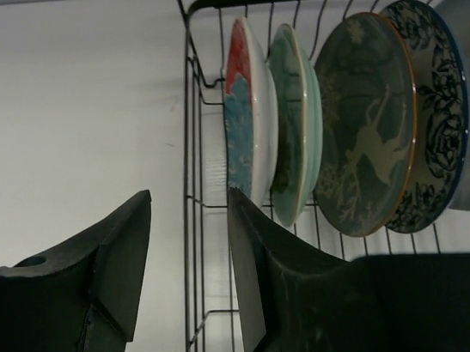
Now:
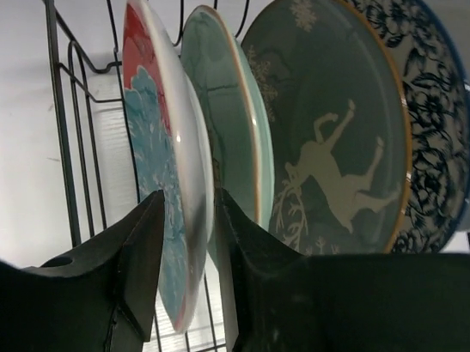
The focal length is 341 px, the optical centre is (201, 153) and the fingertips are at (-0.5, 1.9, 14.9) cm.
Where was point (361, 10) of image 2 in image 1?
[402, 27]
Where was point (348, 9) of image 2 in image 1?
[386, 24]
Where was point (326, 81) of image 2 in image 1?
[372, 76]
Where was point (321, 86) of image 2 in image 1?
[369, 80]
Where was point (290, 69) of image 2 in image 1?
[349, 74]
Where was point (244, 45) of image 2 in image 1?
[317, 65]
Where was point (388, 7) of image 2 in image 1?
[417, 20]
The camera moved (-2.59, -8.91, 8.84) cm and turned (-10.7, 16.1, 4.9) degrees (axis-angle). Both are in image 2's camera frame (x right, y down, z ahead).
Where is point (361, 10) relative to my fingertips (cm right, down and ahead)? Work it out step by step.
Same point in image 1: (402, 27)
Lens distortion: small
Without the rotation = (402, 27) rotated by (10.7, -16.1, -4.9) degrees = (287, -45)
Parallax in x = 287 − 361 = -74 px
Pixels from centre = 287 − 201 = 86 px
Depth = (focal length × move right − pixels from centre × move ahead) ÷ parallax = (341 × (-2.59) − 86 × 8.84) ÷ (-74) = (-883.19 − 760.24) ÷ (-74) = -1643.43 ÷ (-74) = 22.2 cm
Right of the camera ≈ 10.6 cm
Down from the camera ≈ -9.4 cm
From the fingertips = (right, down, depth) − fingertips = (10.6, -9.4, 22.2) − (-0.5, 1.9, 14.9) = (11.1, -11.3, 7.3) cm
Between the fingers? no
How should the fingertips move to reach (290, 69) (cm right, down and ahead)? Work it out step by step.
Same point in image 1: (349, 74)
Lens distortion: small
Without the rotation = (349, 74) rotated by (10.7, -16.1, -4.9) degrees = (241, 3)
Parallax in y = 3 − 69 = -66 px
Pixels from centre = 3 − 153 = -150 px
Depth = (focal length × move down − pixels from centre × move ahead) ÷ parallax = (341 × (-8.91) − (-150) × 8.84) ÷ (-66) = (-3038.31 − (-1326)) ÷ (-66) = -1712.31 ÷ (-66) = 25.9 cm
Right of the camera ≈ 6.9 cm
Down from the camera ≈ -6.5 cm
From the fingertips = (right, down, depth) − fingertips = (6.9, -6.5, 25.9) − (-0.5, 1.9, 14.9) = (7.4, -8.4, 11.0) cm
Between the fingers? no
